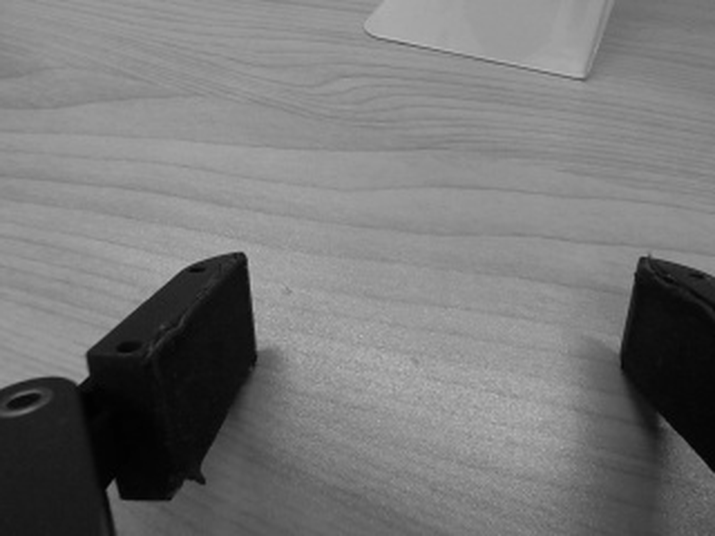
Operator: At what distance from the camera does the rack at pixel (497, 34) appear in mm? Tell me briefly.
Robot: The camera is 175 millimeters from the rack at pixel (497, 34).
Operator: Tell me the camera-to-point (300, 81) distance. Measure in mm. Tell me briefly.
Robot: Around 163 millimeters.
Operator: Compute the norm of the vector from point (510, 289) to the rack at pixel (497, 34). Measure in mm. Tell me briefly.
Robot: That's roughly 114 millimeters.
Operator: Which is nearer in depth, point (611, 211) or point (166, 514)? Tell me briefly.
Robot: The closer one is point (166, 514).
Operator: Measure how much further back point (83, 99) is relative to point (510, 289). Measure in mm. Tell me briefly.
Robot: Something like 54 millimeters.
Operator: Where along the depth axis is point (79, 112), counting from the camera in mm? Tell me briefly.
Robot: About 158 millimeters.
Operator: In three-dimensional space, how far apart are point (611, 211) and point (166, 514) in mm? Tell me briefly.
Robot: Around 119 millimeters, point to point.
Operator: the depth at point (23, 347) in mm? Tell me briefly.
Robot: It's 108 millimeters away.
